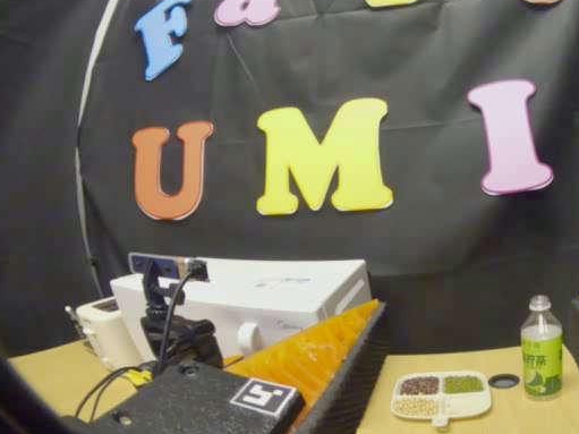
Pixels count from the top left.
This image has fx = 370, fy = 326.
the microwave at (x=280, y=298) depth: 52 cm
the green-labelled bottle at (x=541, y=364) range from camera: 39 cm
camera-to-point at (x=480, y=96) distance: 68 cm
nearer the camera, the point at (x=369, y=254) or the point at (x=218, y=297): the point at (x=218, y=297)
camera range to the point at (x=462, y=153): 71 cm
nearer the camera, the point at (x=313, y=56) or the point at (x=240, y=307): the point at (x=240, y=307)
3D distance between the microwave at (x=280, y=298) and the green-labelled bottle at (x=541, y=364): 39 cm
